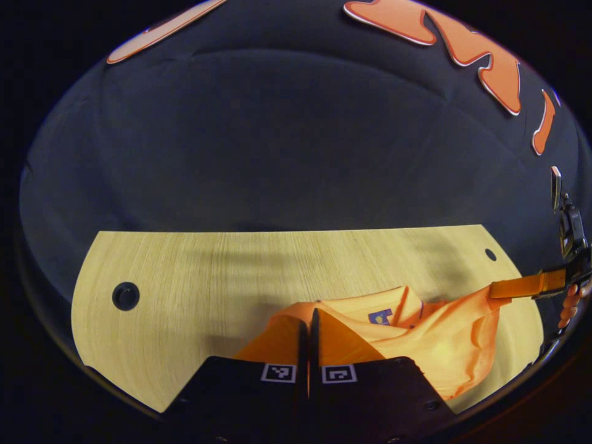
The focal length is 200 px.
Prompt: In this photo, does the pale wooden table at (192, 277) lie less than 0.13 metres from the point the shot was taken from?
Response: no

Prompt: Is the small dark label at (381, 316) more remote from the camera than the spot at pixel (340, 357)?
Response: yes

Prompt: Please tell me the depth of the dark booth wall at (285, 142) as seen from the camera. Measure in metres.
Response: 0.213

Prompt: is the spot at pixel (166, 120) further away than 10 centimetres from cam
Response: yes

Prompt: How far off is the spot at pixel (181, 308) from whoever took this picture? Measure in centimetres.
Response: 21.1

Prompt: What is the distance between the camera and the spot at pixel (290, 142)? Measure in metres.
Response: 0.214

